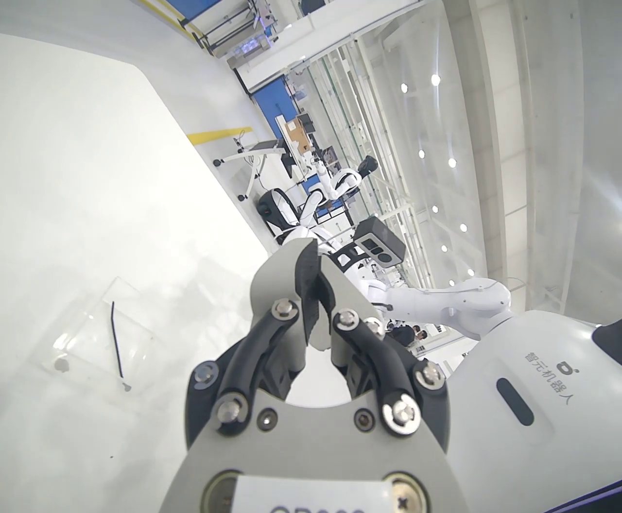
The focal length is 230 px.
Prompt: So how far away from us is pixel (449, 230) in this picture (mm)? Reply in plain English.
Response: The range from the camera to pixel (449, 230) is 5628 mm.

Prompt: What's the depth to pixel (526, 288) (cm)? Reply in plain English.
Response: In this image, the depth of pixel (526, 288) is roughly 455.3 cm.

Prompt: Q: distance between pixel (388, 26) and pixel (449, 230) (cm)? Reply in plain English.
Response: distance from pixel (388, 26) to pixel (449, 230) is roughly 444.8 cm

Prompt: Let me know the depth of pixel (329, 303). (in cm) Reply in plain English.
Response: The z-distance from the camera to pixel (329, 303) is 10.1 cm.

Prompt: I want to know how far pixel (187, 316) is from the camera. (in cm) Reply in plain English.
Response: In this image, the depth of pixel (187, 316) is roughly 35.8 cm.

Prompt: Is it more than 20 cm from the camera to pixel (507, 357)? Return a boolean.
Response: True

